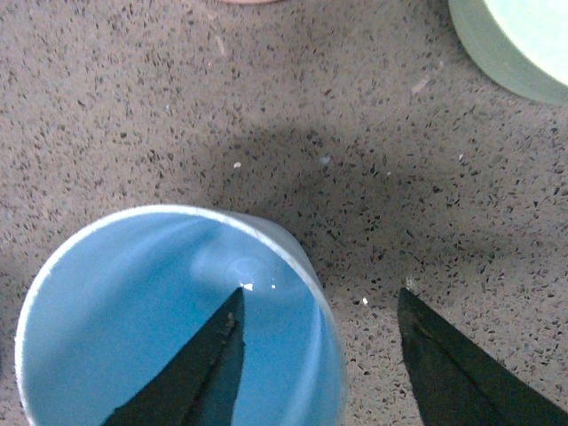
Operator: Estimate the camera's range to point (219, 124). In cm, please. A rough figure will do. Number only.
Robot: 15
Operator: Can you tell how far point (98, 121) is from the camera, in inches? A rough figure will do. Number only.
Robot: 6
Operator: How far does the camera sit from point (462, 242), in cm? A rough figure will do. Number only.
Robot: 15
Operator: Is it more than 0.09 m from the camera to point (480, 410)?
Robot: no
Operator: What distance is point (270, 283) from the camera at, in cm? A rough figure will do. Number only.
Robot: 16
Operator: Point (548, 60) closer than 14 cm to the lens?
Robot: yes
